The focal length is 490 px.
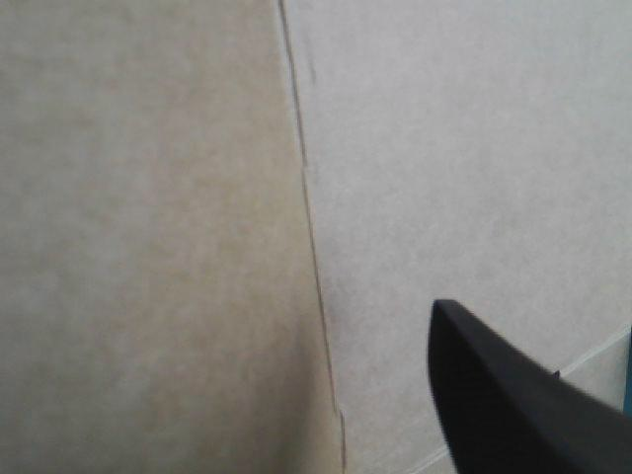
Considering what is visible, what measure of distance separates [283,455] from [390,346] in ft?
0.23

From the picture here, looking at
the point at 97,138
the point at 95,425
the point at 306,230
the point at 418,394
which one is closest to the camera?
the point at 95,425

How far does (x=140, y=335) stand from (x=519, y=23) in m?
0.17

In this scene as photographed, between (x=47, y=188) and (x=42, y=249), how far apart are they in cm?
1.1

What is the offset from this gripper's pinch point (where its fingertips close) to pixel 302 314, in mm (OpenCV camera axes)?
(-4, -5, 8)

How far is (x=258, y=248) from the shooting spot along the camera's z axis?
115 millimetres

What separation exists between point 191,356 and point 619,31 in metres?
0.23

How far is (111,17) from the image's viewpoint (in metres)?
0.10

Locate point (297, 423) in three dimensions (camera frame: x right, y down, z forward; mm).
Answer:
(-4, 52, 121)

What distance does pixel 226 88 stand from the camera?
11.2 cm

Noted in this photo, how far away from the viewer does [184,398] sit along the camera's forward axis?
8.4 cm

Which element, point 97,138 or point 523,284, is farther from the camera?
point 523,284

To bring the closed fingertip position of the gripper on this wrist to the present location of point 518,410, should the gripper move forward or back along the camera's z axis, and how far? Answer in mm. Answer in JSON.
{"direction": "back", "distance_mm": 47}

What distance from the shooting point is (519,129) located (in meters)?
0.19

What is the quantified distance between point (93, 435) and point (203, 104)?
0.222 feet

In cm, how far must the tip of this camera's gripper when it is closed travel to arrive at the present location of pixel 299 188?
3.9

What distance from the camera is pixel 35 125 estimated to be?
8.6 centimetres

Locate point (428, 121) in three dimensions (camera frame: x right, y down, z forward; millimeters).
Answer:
(38, -30, 163)

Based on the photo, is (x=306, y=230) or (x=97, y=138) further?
(x=306, y=230)

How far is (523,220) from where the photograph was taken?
0.21 meters

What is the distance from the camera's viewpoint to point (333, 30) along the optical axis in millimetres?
135

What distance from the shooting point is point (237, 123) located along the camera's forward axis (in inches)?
4.49

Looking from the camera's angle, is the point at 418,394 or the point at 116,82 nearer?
the point at 116,82

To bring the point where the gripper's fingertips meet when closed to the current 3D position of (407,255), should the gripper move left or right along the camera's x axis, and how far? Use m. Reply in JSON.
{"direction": "right", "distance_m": 0.031}

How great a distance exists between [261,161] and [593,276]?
0.21 meters

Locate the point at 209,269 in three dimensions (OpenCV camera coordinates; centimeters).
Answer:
(-2.2, 1.2, 10.5)

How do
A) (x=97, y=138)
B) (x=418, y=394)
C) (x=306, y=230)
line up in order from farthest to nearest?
(x=418, y=394)
(x=306, y=230)
(x=97, y=138)
